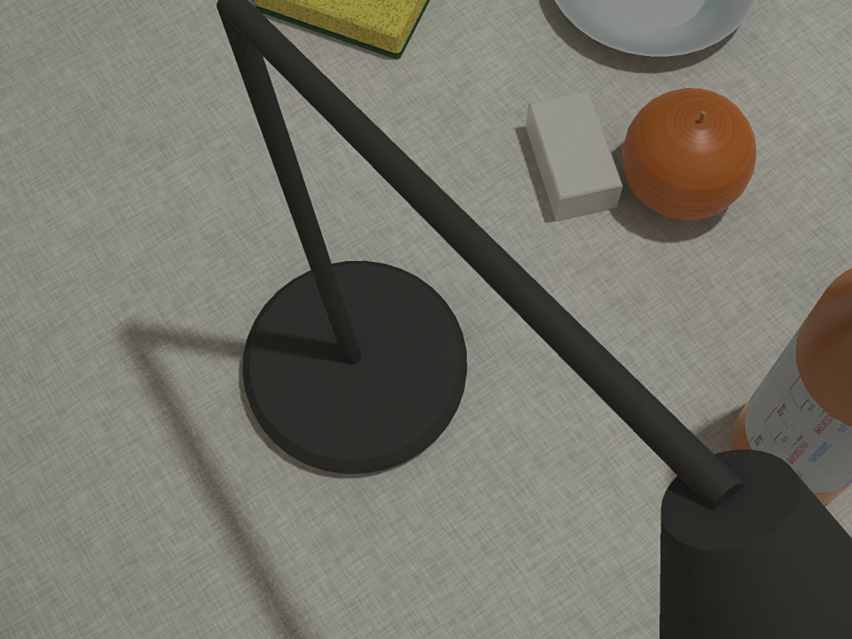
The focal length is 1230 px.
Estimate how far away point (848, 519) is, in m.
0.73
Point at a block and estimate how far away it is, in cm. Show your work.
Position in the image: (573, 155)
Opposite edges: (555, 98), (591, 211)
Size in pixels = √((591 - 555)² + (211 - 98)²) = 119 px
True size ≈ 8.0 cm
Distance from the camera = focal length × true size / size in pixels = 1230 × 8.0 / 119 = 82.7 cm
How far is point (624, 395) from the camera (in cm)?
37.0
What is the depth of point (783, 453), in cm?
67.2
